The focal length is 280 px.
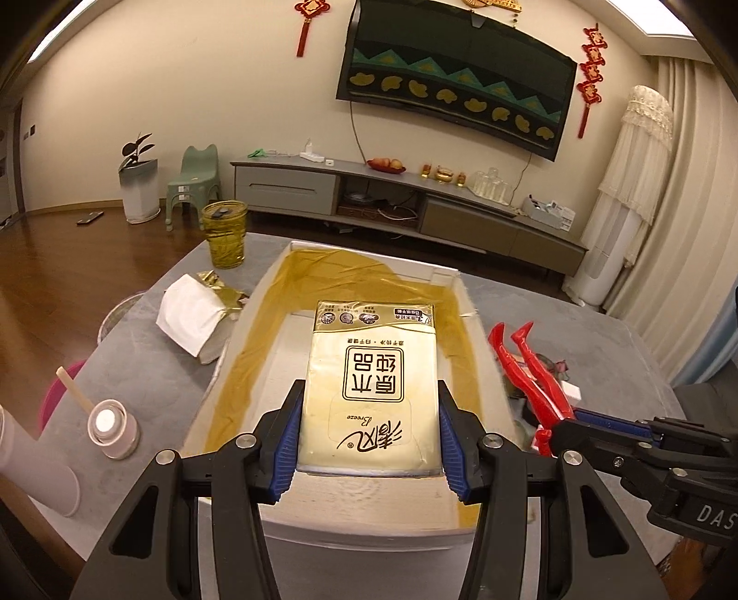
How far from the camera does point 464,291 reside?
0.319 metres

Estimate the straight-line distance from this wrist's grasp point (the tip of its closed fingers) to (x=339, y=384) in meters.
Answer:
0.031

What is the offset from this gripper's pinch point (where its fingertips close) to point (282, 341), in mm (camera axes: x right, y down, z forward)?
(-115, 4, 236)

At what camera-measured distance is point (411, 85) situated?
120.0 cm

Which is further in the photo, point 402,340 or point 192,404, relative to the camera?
point 192,404

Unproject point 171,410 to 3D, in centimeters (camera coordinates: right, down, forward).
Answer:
(-22.4, 11.1, 25.2)

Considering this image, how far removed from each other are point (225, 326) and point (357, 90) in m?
1.584

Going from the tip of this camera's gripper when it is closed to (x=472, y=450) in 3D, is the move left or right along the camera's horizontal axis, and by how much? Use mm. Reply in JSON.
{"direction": "right", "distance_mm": 31}

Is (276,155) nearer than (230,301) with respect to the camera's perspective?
No

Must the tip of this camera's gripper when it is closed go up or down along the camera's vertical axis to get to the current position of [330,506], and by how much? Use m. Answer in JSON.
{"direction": "down", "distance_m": 0.144}

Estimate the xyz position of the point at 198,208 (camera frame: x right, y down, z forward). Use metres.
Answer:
(-1.070, -0.651, 1.458)

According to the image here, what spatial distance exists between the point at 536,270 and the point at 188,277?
2131mm

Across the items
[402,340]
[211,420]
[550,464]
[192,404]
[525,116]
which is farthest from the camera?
[525,116]

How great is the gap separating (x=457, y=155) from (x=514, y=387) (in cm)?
166.4

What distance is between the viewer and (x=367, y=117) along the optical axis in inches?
56.06

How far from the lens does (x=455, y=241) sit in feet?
5.029

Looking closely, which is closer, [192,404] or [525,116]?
[192,404]

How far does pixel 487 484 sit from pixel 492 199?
1.812 metres

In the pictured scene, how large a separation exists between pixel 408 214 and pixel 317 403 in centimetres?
165.9

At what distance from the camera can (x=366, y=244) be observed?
167.1 centimetres

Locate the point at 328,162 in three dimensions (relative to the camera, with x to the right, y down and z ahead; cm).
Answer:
(-22.6, -84.7, 143.2)

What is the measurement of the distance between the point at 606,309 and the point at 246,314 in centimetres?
238.5

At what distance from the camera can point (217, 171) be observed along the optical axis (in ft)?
5.080

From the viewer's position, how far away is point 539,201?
1642 mm

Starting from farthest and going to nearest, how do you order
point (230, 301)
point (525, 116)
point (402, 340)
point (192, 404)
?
point (525, 116) > point (230, 301) > point (192, 404) > point (402, 340)

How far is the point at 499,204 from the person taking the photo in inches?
58.54

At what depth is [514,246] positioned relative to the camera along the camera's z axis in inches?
59.33
